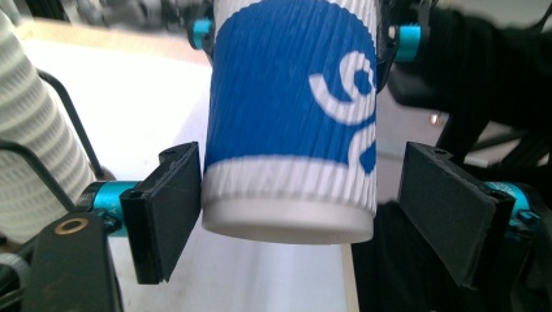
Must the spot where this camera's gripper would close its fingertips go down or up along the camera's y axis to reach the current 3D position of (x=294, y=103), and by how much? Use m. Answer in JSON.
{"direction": "up", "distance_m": 0.021}

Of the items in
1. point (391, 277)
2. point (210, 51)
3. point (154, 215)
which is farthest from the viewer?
point (391, 277)

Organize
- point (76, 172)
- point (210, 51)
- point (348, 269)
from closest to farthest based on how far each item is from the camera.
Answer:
point (210, 51) → point (76, 172) → point (348, 269)

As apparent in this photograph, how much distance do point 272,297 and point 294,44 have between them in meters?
0.222

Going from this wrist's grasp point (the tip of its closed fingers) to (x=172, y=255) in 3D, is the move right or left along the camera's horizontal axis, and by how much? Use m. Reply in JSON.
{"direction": "left", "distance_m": 0.039}

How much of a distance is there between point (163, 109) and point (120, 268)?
22.1 centimetres

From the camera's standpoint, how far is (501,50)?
0.305 m

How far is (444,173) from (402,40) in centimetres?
6.8

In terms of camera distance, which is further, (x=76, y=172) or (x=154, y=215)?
(x=76, y=172)

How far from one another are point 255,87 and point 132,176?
0.276 metres

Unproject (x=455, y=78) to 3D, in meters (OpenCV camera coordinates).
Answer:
(0.208, -0.088, 0.324)

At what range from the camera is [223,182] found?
81 mm

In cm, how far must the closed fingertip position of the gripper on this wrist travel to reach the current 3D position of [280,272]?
17.7

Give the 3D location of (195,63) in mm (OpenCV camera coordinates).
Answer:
(-140, -162, 498)

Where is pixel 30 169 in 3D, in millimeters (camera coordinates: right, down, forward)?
(-164, 10, 188)

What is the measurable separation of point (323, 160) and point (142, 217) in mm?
47

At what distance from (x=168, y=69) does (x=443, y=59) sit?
1.291 ft

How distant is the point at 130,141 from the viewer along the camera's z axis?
343 millimetres

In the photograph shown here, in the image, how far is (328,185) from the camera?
0.075 metres

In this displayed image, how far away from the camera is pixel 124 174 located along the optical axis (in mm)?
308

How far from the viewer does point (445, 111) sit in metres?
0.368

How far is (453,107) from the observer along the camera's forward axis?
36.0cm

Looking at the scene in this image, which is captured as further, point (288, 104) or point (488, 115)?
point (488, 115)

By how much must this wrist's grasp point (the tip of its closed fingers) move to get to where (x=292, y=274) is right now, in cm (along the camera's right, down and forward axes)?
(0.5, 10.3, 14.4)

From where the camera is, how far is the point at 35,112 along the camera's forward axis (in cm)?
18.1

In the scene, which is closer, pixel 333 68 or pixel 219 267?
pixel 333 68

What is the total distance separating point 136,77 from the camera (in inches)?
17.23
